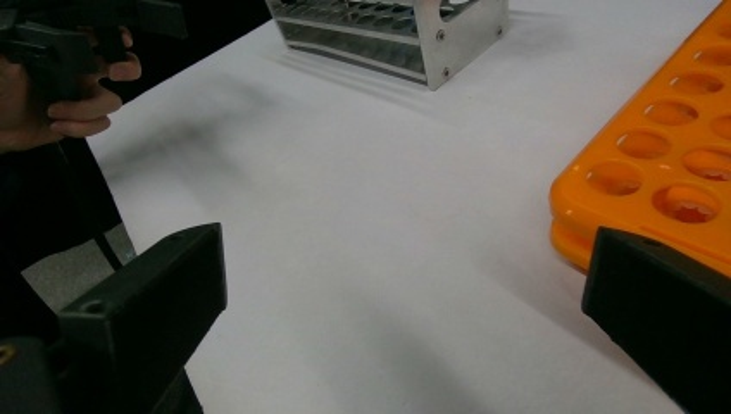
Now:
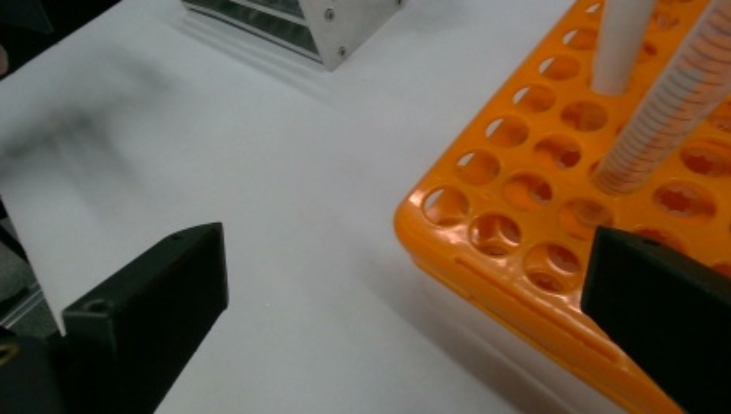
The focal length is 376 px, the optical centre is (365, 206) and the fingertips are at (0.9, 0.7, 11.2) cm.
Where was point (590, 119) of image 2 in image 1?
out of view
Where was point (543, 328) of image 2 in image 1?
out of view
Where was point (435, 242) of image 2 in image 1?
[610, 211]
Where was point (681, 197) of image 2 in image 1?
out of view
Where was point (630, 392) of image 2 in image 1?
out of view
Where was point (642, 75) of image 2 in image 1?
out of view
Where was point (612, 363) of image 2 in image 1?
out of view
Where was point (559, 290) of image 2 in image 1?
out of view
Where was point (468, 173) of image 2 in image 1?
[631, 151]
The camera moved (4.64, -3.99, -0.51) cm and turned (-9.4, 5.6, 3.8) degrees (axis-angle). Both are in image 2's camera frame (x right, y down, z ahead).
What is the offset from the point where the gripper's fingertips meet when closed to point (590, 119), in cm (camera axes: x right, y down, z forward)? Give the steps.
In image 1: out of view, so can't triangulate
Depth: about 15.8 cm
Right of the camera: about 9.6 cm
Down from the camera: about -3.7 cm
From the fingertips = (right, down, depth) - fingertips = (9.6, -3.7, 15.8) - (0.9, 0.7, 11.2) = (8.7, -4.4, 4.6) cm
Would the fingertips close on that exact spot? no
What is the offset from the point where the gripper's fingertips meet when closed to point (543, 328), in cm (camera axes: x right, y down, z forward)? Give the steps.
In image 1: out of view, so can't triangulate
Depth: about 12.1 cm
Right of the camera = (x - centre x) * depth / focal length = (543 - 365) * 12.1 / 376 = 5.7 cm
Down from the camera = (y - centre y) * depth / focal length = (328 - 206) * 12.1 / 376 = 3.9 cm
From the fingertips = (right, down, depth) - fingertips = (5.7, 3.9, 12.1) - (0.9, 0.7, 11.2) = (4.8, 3.2, 0.9) cm
Would the fingertips close on that exact spot? no
